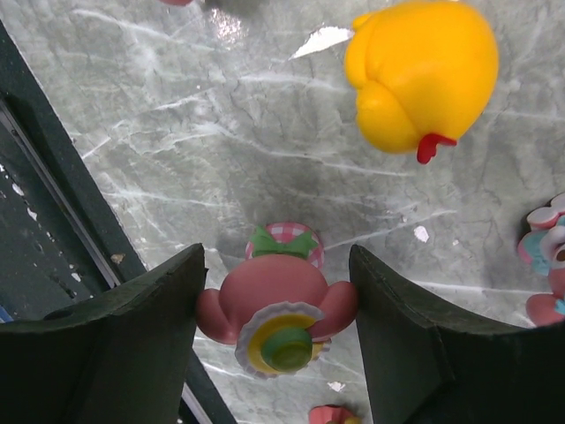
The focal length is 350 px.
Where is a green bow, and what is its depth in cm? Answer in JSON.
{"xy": [298, 247], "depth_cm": 14.1}
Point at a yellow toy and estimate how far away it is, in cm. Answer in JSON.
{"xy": [422, 57], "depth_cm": 7.4}
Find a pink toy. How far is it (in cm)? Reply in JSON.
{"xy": [275, 308], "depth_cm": 10.3}
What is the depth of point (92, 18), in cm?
12.7
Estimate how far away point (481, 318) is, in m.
0.074
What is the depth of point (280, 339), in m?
0.103
